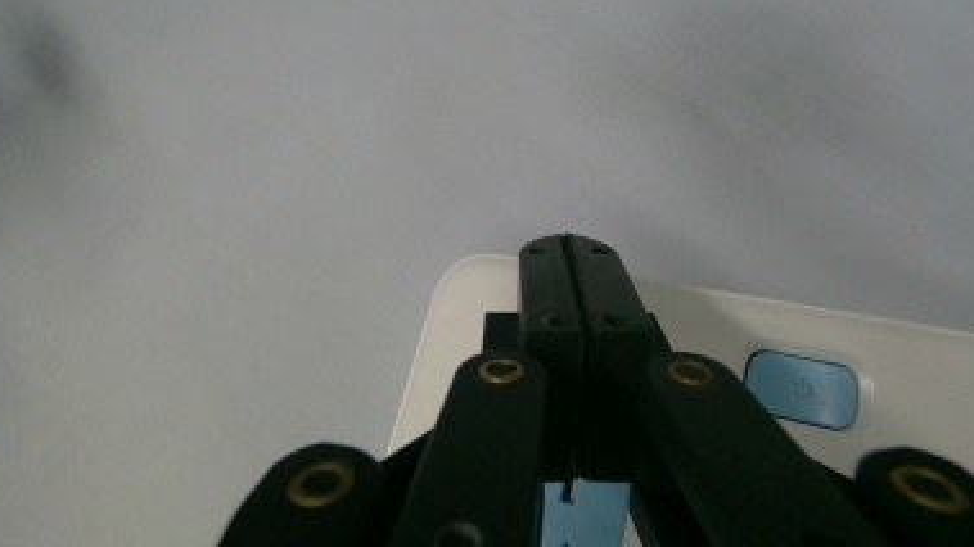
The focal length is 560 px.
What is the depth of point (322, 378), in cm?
15.6
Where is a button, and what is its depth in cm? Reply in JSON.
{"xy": [803, 386], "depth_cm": 9.7}
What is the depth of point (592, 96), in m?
0.163
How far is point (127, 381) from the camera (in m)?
0.176
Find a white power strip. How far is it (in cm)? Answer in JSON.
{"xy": [954, 386], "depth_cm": 9.1}
